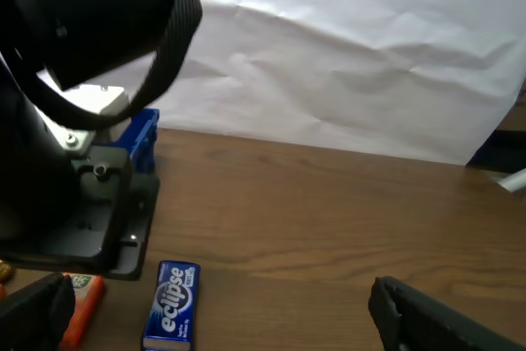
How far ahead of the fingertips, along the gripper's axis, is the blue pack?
8.5 centimeters

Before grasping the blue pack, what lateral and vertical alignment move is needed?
left by 4.4 centimeters and down by 14.1 centimeters

